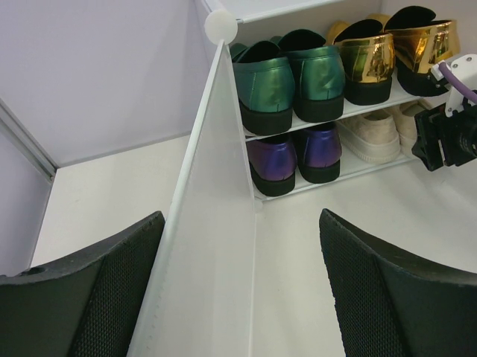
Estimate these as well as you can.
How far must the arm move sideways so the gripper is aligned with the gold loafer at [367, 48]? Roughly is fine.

right 18 cm

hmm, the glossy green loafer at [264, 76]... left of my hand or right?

right

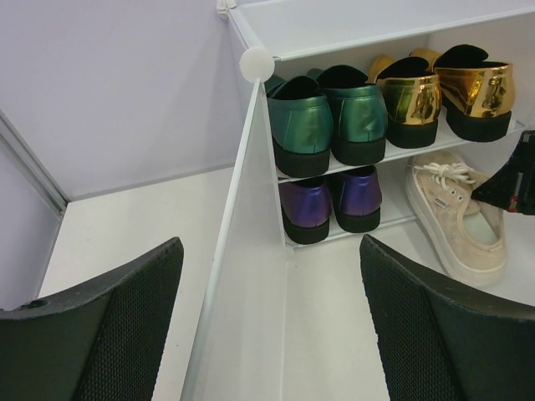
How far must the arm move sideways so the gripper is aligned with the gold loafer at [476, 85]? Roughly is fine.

right 28 cm

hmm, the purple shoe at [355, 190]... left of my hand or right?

right

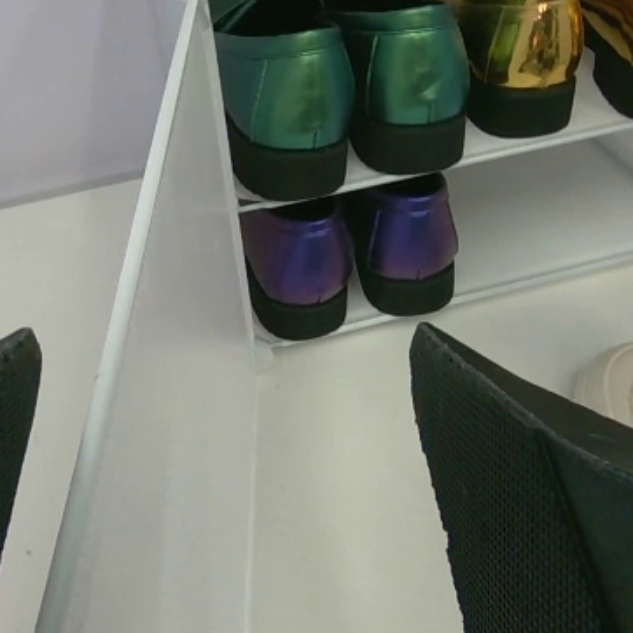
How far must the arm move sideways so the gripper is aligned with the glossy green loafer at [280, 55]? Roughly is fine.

right 3 cm

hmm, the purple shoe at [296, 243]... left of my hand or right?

right

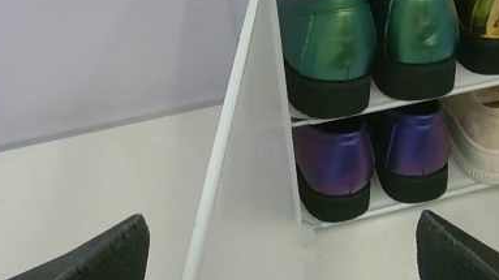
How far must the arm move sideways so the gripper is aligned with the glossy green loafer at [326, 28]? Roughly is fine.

right 4 cm

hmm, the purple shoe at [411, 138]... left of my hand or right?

right

